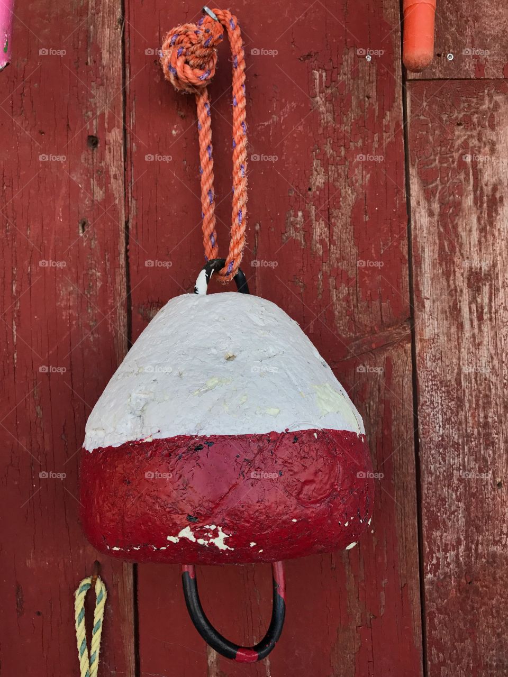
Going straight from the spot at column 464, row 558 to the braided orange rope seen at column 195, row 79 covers 485mm.
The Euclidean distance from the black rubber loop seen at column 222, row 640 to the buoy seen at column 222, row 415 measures 164mm.
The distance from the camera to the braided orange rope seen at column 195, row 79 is 713mm.
